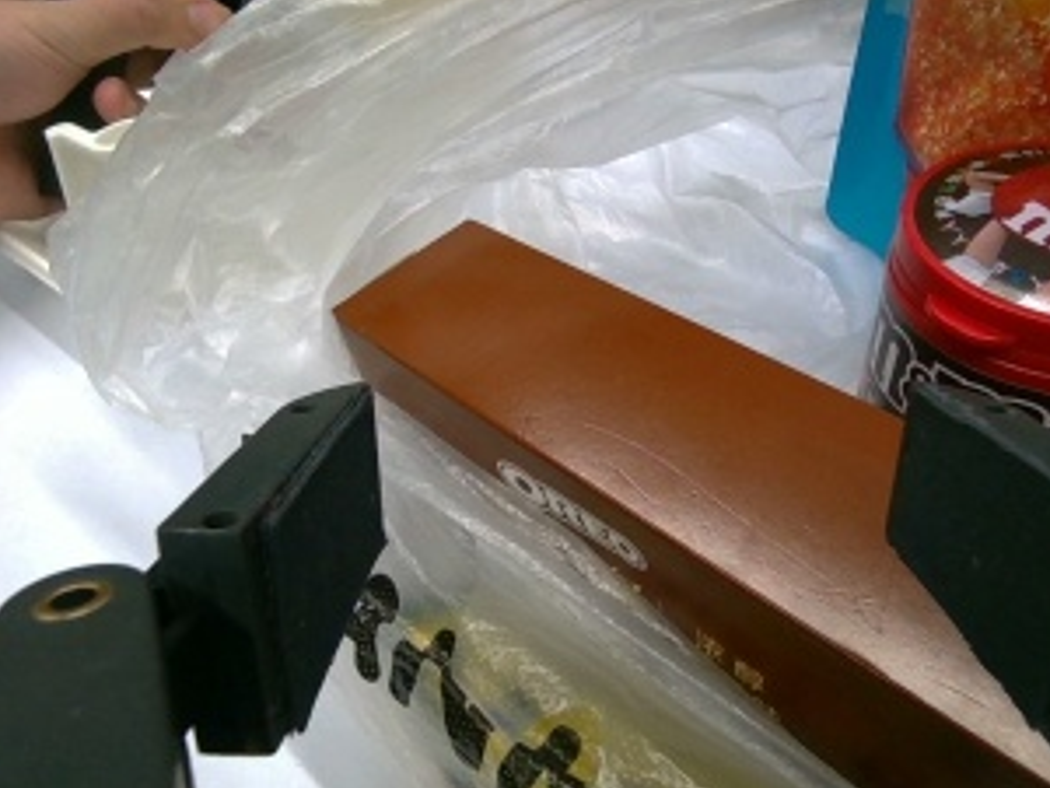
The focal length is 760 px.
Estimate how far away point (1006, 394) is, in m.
0.140
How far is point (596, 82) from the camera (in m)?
0.220
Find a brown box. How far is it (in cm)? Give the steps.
Position in the image: (652, 492)
Opposite edges: (689, 639), (879, 410)
Span in the image = sqrt((879 - 689)**2 + (639 - 410)**2) = 298 px
Physical span ~ 5.5 cm
Distance from the camera = focal length * physical span / span in the image = 760 * 5.5 / 298 = 14.0 cm
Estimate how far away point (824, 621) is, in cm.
11.6
